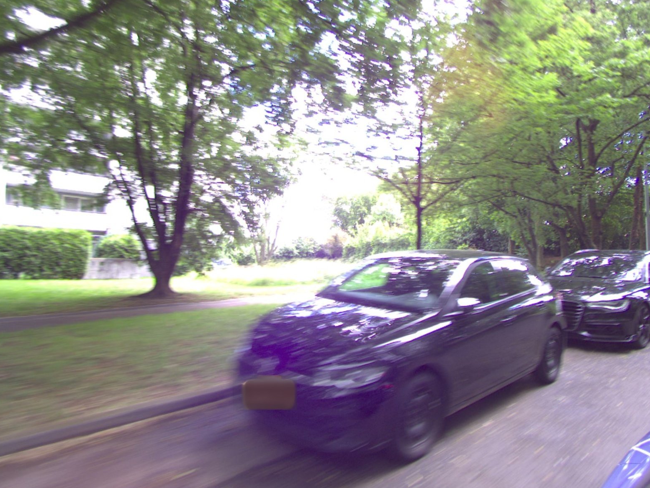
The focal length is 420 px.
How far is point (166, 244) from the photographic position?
521 inches

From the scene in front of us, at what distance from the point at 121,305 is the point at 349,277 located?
8.89 m

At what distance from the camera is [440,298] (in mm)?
5430

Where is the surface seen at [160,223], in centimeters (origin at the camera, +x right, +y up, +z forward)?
(-530, 64, 1326)

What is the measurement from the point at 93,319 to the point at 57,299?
4287 millimetres

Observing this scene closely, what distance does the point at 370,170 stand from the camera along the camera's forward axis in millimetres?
12741

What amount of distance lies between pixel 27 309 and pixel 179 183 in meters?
5.19

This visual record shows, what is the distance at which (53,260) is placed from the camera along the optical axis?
67.5 ft

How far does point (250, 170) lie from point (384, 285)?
8.71 metres

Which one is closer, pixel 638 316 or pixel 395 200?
pixel 638 316

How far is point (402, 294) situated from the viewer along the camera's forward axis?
5.06m

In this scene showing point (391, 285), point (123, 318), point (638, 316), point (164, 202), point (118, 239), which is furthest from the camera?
point (118, 239)

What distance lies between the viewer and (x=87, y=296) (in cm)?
1240

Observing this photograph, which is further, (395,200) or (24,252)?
(24,252)

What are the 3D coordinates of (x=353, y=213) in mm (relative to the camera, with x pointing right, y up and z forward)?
(5003, 5127, 73483)

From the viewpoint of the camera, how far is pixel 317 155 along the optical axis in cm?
1272

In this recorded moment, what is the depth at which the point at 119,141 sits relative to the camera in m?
13.1

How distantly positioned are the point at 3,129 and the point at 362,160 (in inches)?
585

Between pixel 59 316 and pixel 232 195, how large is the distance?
23.3 feet

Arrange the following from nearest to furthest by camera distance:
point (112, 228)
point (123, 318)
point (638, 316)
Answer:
point (638, 316), point (123, 318), point (112, 228)

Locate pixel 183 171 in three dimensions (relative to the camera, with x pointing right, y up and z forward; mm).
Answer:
(-4452, 2169, 12860)

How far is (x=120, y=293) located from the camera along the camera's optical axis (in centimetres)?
1351

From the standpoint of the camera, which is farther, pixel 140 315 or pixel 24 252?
pixel 24 252
